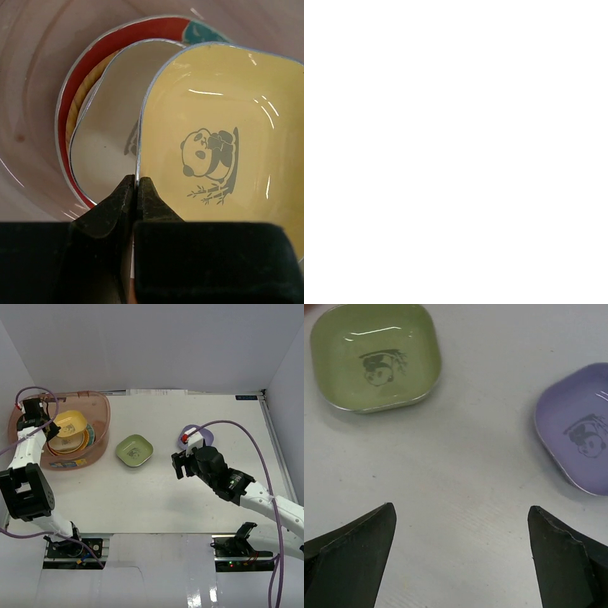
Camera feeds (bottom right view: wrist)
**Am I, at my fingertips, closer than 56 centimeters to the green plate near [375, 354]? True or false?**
True

